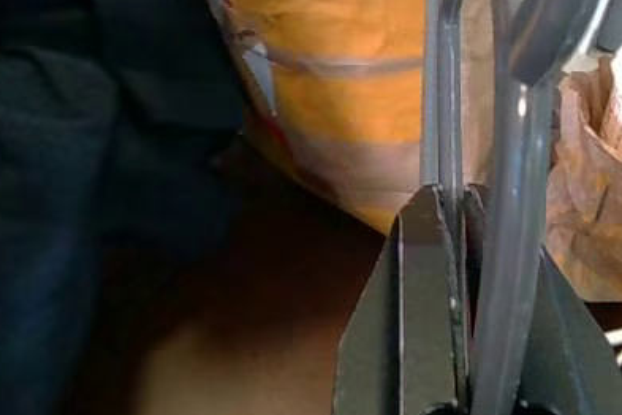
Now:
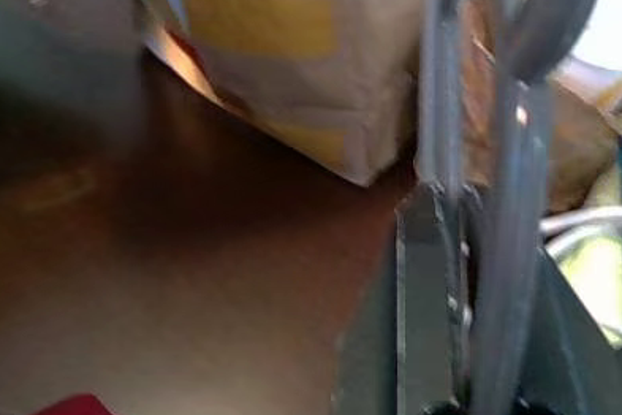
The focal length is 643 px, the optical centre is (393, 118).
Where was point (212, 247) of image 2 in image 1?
[298, 347]
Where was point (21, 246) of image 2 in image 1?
[99, 344]
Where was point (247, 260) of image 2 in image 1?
hidden
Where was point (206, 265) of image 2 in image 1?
[292, 368]
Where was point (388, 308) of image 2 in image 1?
on the gripper
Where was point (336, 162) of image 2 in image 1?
hidden
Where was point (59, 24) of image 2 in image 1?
hidden
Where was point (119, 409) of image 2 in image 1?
out of view
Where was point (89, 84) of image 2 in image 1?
hidden
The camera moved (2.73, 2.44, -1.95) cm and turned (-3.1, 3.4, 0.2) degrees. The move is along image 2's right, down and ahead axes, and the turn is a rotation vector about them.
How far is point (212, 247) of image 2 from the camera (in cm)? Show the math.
Match in image 1: (298, 347)
Lens distortion: small
Corrected for the turn = (298, 347) rotated by (3.1, -3.4, -0.2) degrees = (261, 311)
Parallax in y = 311 - 247 = 64 px
Pixels from centre = 311 - 118 = 193 px
Depth = (focal length * move down - pixels from centre * move ahead) / parallax = (643 * 2.44 - 193 * (-1.95)) / 64 = (1568.92 - (-376.35)) / 64 = 1945.27 / 64 = 30.4 cm
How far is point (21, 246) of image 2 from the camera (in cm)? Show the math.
Match in image 1: (99, 344)
Lens distortion: small
Corrected for the turn = (99, 344) rotated by (3.1, -3.4, -0.2) degrees = (58, 313)
Parallax in y = 313 - 246 = 67 px
Pixels from centre = 313 - 118 = 195 px
Depth = (focal length * move down - pixels from centre * move ahead) / parallax = (643 * 2.44 - 195 * (-1.95)) / 67 = (1568.92 - (-380.25)) / 67 = 1949.17 / 67 = 29.1 cm
